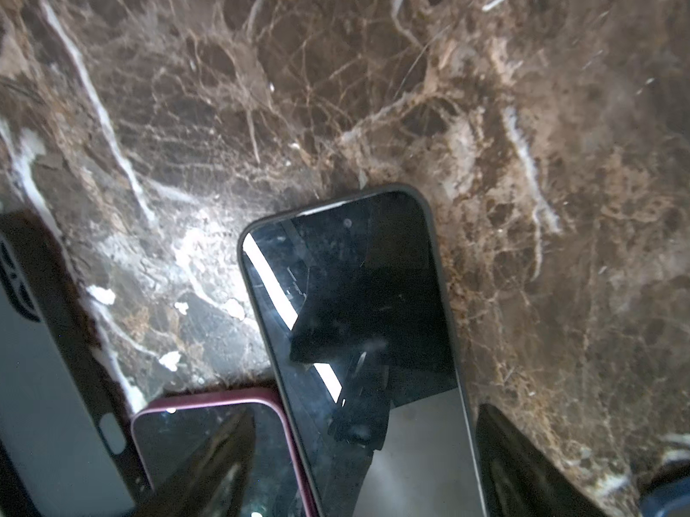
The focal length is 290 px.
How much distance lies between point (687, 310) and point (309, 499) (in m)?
0.175

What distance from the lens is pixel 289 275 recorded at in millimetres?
110

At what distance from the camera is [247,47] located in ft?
0.347

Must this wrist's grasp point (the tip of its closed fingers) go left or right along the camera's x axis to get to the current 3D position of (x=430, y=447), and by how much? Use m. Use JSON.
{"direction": "right", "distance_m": 0.032}

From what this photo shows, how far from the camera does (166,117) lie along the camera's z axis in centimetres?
11.4

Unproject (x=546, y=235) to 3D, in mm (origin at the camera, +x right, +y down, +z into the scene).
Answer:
(78, -8, 106)

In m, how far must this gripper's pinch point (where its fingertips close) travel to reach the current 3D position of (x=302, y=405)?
0.036

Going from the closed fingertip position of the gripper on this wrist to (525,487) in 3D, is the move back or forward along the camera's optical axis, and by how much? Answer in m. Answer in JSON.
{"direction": "back", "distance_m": 0.033}

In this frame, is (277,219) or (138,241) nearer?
(277,219)

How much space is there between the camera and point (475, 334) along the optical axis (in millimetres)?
117

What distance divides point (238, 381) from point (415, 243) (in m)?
0.098

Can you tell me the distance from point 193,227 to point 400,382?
10.2 cm

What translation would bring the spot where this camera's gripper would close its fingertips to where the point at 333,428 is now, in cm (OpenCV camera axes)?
(-1.0, 1.7, 2.9)

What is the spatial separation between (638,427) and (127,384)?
22.9cm

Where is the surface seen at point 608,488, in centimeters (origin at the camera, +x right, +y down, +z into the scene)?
(12.0, 9.8, 12.4)

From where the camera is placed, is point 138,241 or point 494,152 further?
point 138,241

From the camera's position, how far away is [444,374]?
0.373 feet

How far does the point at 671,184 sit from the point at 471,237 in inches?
2.88

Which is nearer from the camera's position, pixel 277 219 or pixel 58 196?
pixel 277 219

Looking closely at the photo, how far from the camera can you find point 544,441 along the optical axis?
123 millimetres

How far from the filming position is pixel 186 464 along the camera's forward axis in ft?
0.238

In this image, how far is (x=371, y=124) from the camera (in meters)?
0.106

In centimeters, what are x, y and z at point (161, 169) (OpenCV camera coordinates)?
(-7.1, -3.3, 11.9)

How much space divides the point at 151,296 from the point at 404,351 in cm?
11.0

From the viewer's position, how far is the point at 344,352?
4.52 inches
